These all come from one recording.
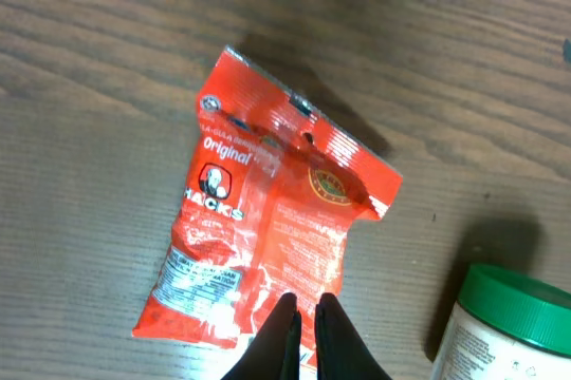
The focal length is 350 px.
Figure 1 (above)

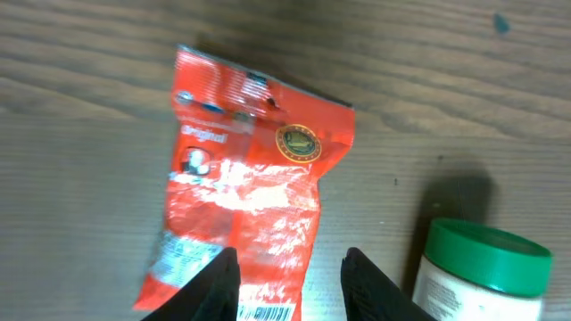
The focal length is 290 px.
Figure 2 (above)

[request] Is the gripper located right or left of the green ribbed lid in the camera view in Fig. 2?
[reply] Left
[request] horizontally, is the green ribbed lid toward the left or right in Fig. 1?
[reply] Right
